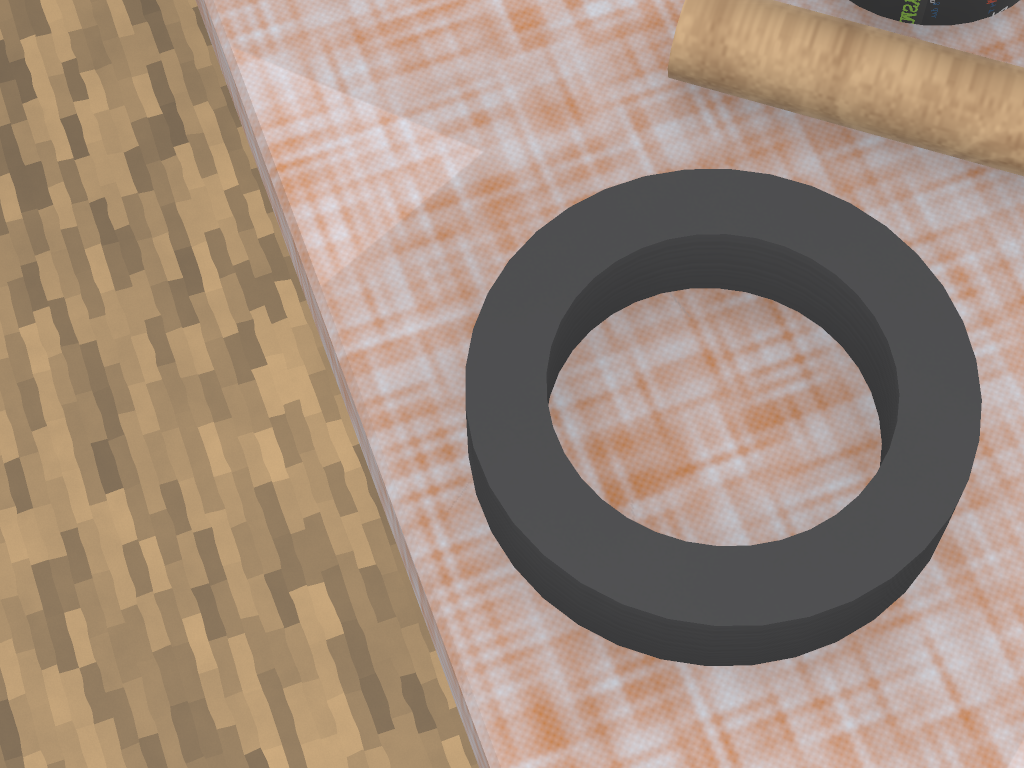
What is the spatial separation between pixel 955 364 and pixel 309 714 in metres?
0.761

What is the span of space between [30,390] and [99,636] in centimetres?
17.1

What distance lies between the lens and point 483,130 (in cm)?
49.1

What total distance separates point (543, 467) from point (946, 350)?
0.092m

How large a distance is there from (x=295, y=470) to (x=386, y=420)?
2.504 ft

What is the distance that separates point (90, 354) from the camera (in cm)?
124.7

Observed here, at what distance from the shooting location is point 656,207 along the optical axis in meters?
0.452

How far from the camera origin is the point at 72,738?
3.714 ft

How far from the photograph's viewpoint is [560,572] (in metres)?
0.413

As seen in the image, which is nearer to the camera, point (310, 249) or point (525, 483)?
point (525, 483)

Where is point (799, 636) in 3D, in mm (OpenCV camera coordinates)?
(60, 53, 415)

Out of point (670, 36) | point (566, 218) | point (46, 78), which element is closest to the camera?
point (566, 218)

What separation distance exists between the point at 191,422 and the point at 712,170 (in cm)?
80.9

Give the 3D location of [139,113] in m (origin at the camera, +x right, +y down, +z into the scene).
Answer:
(-0.248, -0.180, 1.332)

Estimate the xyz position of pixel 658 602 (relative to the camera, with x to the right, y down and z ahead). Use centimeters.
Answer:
(3.0, 4.5, 40.7)

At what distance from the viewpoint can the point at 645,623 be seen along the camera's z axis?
1.352ft

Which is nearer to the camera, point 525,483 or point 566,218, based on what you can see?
point 525,483

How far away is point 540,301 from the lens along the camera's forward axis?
0.441m

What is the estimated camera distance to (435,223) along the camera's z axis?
1.570 ft

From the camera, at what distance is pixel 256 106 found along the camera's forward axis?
19.47 inches

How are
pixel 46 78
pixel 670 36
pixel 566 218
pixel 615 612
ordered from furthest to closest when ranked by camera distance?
pixel 46 78, pixel 670 36, pixel 566 218, pixel 615 612

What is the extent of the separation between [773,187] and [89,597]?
79.9 cm
